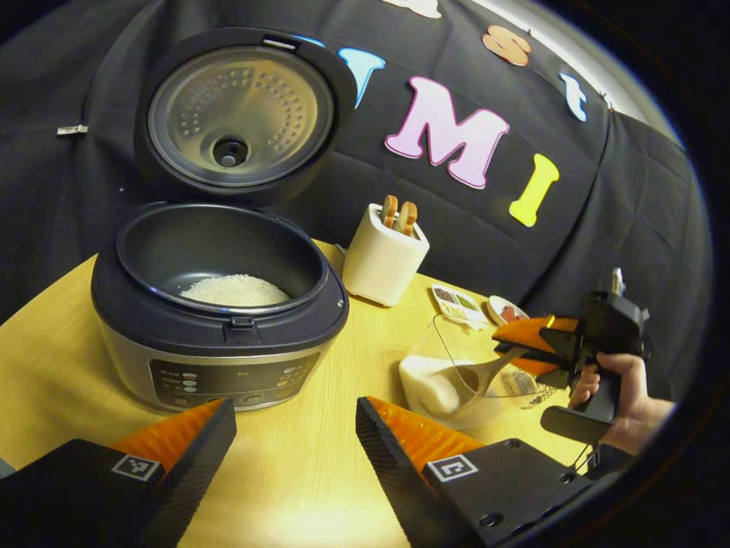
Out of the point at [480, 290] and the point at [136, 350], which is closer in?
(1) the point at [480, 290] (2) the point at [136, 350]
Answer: 2
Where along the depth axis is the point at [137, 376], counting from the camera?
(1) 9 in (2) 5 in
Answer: 2
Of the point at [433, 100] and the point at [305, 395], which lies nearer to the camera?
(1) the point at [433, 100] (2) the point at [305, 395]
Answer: 2
